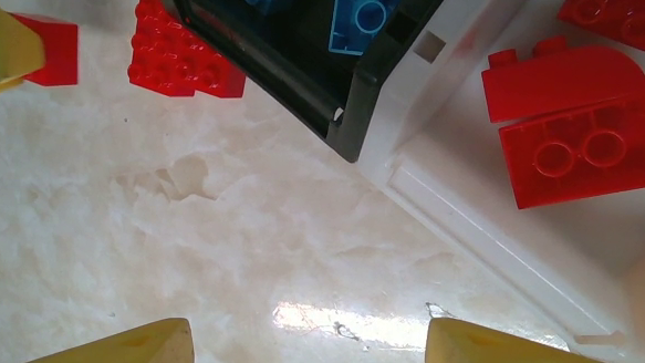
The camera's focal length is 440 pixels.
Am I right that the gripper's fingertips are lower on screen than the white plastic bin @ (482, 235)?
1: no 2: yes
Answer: 2
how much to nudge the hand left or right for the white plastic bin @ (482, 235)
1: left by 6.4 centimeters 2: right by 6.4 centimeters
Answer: 2
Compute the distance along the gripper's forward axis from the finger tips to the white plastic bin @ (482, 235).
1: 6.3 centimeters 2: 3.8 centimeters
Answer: 1
